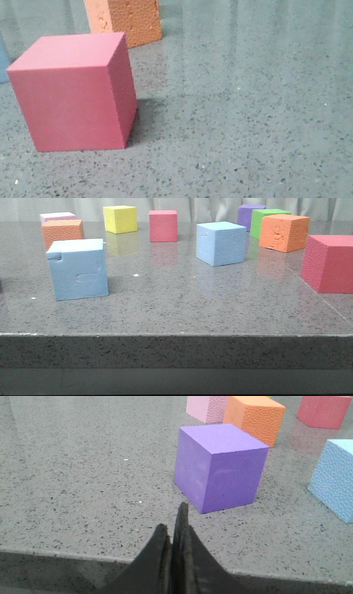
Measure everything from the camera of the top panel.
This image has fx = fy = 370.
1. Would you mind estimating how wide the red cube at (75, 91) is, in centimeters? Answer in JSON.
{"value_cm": 8}
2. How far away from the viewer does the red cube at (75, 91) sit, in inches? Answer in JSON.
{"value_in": 9}
